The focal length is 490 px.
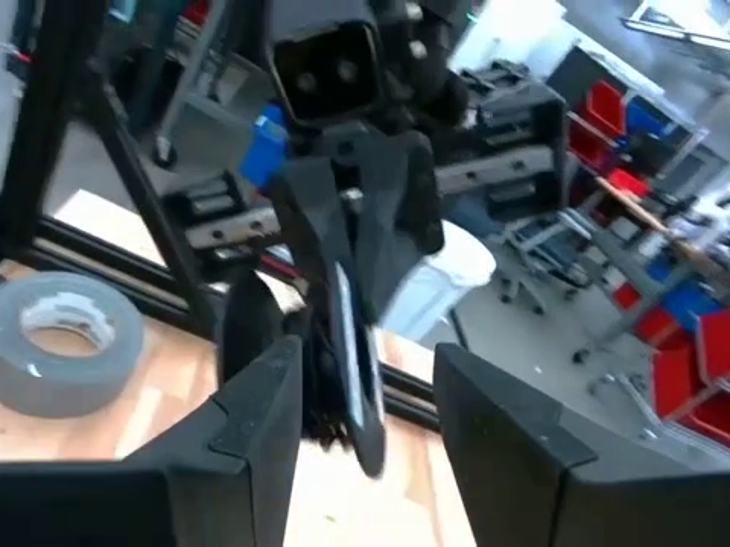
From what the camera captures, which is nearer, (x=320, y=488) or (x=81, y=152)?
(x=320, y=488)

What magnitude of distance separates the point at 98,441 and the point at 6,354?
0.10 m

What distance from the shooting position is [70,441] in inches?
15.32

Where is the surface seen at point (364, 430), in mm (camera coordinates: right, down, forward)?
(0, 43, 134)

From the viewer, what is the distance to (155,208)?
1.572 feet

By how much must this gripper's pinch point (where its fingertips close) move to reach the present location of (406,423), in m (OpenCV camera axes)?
(0.053, 0.180, 0.548)

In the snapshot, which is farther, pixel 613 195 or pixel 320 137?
pixel 613 195

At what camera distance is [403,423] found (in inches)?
25.82

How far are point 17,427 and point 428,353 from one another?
0.60 meters

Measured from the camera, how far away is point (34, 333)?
431 millimetres

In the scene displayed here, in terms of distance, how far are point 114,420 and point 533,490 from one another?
0.45 m

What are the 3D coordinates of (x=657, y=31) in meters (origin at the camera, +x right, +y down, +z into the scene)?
(2.561, -2.135, 4.523)

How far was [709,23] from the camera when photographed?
4.33 meters

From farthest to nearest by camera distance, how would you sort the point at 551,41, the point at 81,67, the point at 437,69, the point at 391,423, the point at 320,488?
the point at 551,41, the point at 391,423, the point at 320,488, the point at 81,67, the point at 437,69

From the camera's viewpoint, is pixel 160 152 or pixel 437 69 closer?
pixel 437 69

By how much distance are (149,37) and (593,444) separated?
97.74 inches

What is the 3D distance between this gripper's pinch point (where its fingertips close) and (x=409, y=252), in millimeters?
109

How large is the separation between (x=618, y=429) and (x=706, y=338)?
0.69 m

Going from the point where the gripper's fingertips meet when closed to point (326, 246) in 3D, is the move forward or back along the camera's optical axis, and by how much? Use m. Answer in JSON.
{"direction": "forward", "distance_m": 0.070}

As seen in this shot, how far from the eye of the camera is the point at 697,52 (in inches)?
175.99

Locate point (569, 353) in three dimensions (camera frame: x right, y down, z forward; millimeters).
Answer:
(1385, 545, 3462)

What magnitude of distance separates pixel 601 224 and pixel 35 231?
13.068 ft

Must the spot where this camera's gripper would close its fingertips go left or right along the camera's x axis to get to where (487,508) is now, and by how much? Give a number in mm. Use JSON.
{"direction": "right", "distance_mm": 18}

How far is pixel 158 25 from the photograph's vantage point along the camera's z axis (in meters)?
2.04

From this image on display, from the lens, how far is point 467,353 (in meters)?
0.10

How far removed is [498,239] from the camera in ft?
10.19

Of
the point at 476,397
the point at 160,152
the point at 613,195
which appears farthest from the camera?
the point at 613,195
